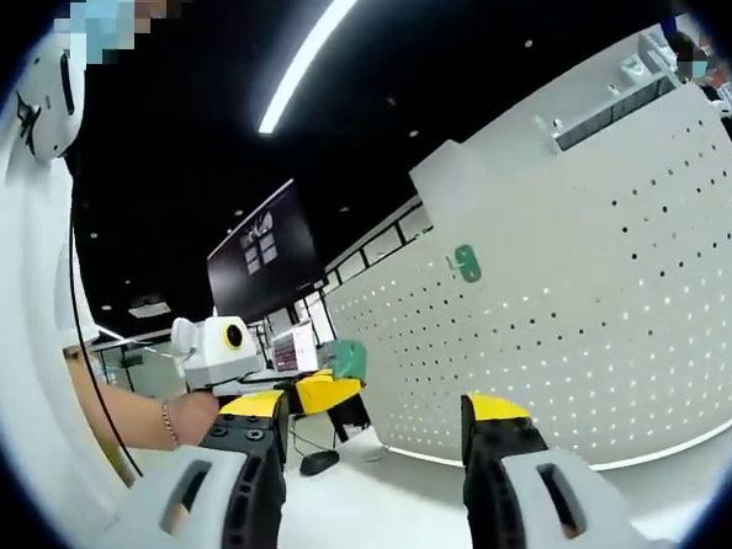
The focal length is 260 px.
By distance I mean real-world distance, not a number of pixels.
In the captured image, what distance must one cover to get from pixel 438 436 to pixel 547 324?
0.271 m

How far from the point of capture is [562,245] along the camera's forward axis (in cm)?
19.8

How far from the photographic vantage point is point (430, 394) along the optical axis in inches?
14.32

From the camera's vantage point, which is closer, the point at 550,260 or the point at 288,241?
the point at 550,260

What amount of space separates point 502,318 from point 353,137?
269.9 centimetres

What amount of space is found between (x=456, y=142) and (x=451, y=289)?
303.1 centimetres

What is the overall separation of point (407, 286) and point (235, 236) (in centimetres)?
77.4

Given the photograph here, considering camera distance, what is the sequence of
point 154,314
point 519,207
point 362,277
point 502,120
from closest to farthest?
point 519,207
point 362,277
point 502,120
point 154,314

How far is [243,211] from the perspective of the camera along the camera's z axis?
2889 mm

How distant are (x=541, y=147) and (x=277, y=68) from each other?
2.485 metres

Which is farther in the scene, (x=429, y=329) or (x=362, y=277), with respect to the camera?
(x=362, y=277)

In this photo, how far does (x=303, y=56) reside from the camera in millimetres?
1126

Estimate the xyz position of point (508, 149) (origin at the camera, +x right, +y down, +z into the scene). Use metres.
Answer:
(1.488, -1.316, 2.212)

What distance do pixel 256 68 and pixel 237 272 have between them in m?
1.646

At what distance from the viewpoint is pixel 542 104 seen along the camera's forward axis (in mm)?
1757

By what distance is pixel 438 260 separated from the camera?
0.320m

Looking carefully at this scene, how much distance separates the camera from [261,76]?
145.7 centimetres

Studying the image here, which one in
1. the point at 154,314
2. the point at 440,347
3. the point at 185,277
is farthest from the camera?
the point at 154,314

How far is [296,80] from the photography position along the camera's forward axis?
1307 mm

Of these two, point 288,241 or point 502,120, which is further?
point 502,120

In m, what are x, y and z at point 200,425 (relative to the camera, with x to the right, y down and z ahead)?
(-0.124, 0.112, 0.141)

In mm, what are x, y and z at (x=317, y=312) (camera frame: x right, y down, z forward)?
(-1122, 868, 5911)

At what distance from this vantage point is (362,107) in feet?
7.028
